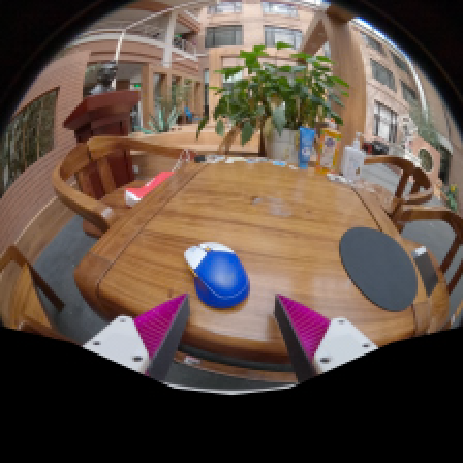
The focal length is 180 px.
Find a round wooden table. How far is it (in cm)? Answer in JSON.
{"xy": [269, 218], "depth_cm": 35.0}
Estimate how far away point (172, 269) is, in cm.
24.3
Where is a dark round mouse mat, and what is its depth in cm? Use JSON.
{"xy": [381, 267], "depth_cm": 23.3}
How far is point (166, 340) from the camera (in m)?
0.089
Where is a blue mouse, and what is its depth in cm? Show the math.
Location: (222, 278)
Edge pixels: (195, 283), (242, 266)
Apparent span = √((242 − 195)² + (283 − 266)²) = 50 px
True span ≈ 6.0 cm
Distance from the camera = focal length × true span ÷ apparent span = 180 × 6.0 ÷ 50 = 21.6 cm
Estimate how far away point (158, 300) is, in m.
0.203
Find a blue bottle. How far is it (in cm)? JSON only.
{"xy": [309, 147], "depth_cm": 57.0}
